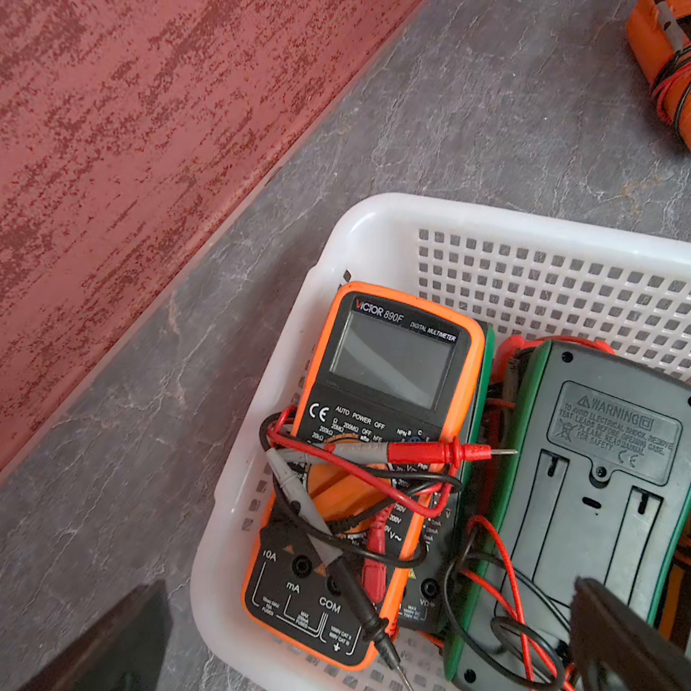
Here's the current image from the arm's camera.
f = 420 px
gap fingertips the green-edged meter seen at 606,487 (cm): 15.5
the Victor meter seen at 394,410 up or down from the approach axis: down
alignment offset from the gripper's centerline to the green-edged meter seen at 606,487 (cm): right by 11.5 / down by 5.0
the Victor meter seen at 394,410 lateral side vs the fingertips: right
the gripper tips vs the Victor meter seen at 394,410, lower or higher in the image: lower
